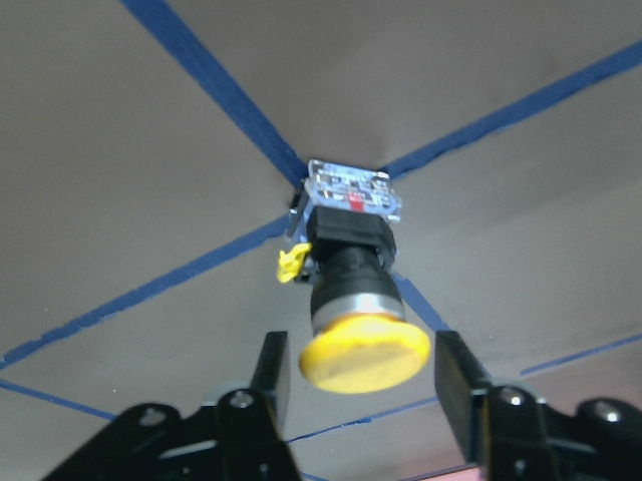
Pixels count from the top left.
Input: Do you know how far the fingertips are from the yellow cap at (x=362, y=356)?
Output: 0.009 meters
